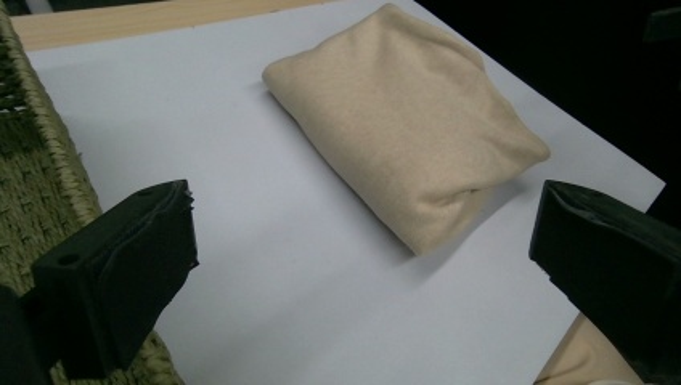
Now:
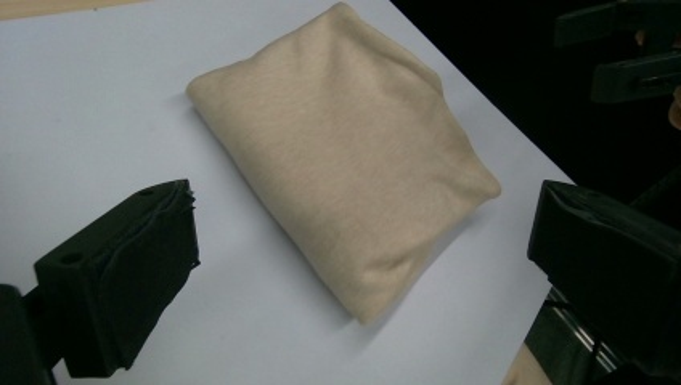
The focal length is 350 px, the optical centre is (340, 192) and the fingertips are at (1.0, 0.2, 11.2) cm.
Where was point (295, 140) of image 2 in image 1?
[352, 104]
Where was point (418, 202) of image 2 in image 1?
[465, 153]
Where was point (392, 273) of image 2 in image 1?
[444, 208]
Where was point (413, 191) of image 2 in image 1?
[460, 144]
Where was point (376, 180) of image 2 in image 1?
[425, 133]
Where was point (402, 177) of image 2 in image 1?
[449, 132]
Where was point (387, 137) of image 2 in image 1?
[434, 102]
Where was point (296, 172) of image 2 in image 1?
[354, 126]
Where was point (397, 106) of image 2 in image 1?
[442, 80]
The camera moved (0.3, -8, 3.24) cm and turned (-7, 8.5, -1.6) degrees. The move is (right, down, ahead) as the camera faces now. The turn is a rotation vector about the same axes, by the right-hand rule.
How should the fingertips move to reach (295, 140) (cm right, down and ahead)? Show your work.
Match in image 1: (352, 104)
Lens distortion: small
Without the rotation = (352, 104) rotated by (7, -8.5, 1.6) degrees = (302, 56)
Disparity in y = 56 - 140 = -84 px
Pixels from centre = 56 - 192 = -136 px
Depth = (focal length × move down - pixels from centre × move ahead) / disparity = (350 × (-8) - (-136) × 3.24) / (-84) = (-2800 - (-440.64)) / (-84) = -2359.36 / (-84) = 28.1 cm
Right of the camera = (x - centre x) × depth / focal length = (295 - 340) × 28.1 / 350 = -3.6 cm
Down from the camera = (y - centre y) × depth / focal length = (140 - 192) × 28.1 / 350 = -4.2 cm
Offset = (right, down, depth) - fingertips = (-3.6, -4.2, 28.1) - (1.0, 0.2, 11.2) = (-4.6, -4.4, 16.9) cm
Between the fingers? no
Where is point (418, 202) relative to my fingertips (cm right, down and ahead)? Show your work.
Match in image 1: (465, 153)
Lens distortion: small
Without the rotation = (465, 153) rotated by (7, -8.5, 1.6) degrees = (412, 114)
Disparity in y = 114 - 202 = -88 px
Pixels from centre = 114 - 192 = -78 px
Depth = (focal length × move down - pixels from centre × move ahead) / disparity = (350 × (-8) - (-78) × 3.24) / (-88) = (-2800 - (-252.72)) / (-88) = -2547.28 / (-88) = 28.9 cm
Right of the camera = (x - centre x) × depth / focal length = (418 - 340) × 28.9 / 350 = 6.4 cm
Down from the camera = (y - centre y) × depth / focal length = (202 - 192) × 28.9 / 350 = 0.8 cm
Offset = (right, down, depth) - fingertips = (6.4, 0.8, 28.9) - (1.0, 0.2, 11.2) = (5.4, 0.6, 17.7) cm
Between the fingers? no
